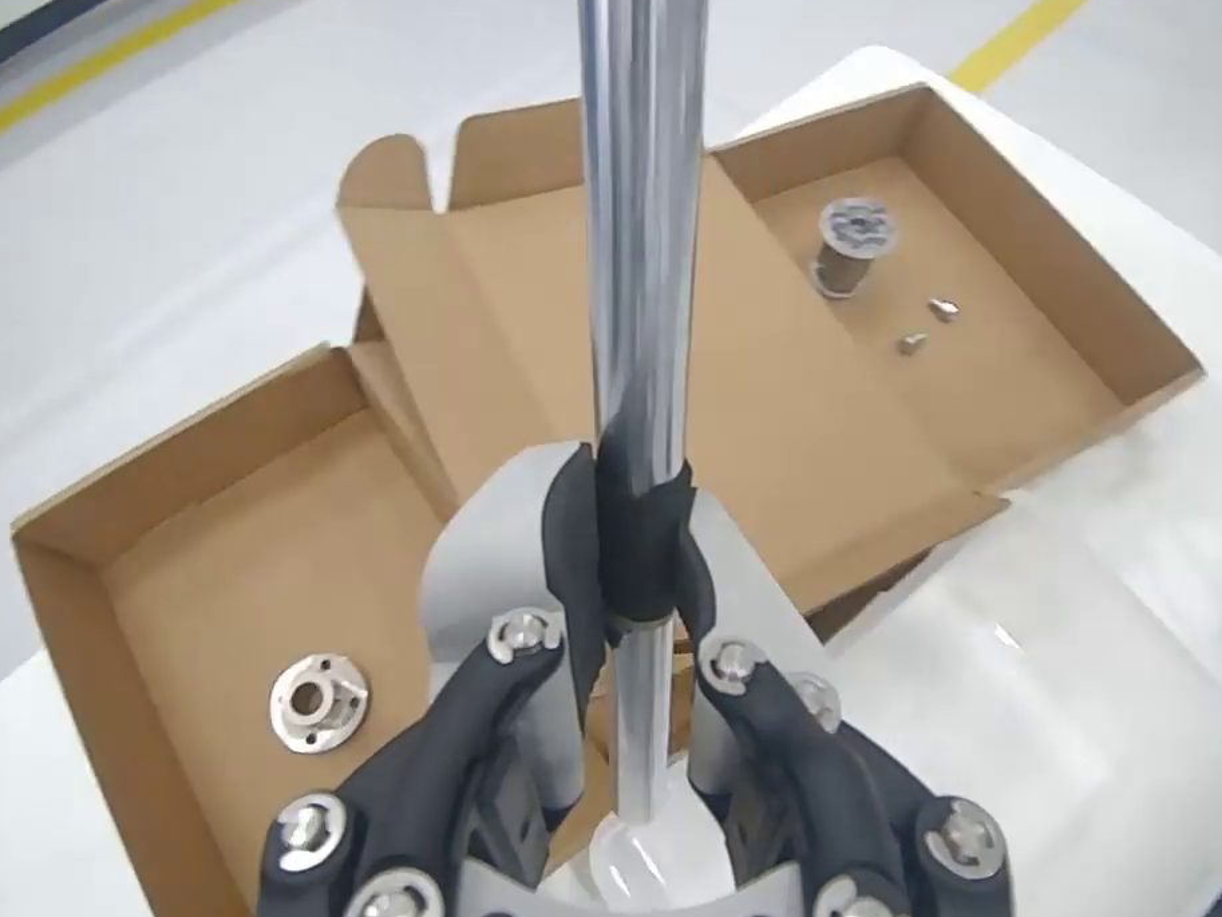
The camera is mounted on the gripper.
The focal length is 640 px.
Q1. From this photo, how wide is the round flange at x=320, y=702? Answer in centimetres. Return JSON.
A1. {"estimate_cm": 6.0}

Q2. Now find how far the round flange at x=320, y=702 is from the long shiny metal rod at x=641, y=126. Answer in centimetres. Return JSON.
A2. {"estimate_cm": 38.4}

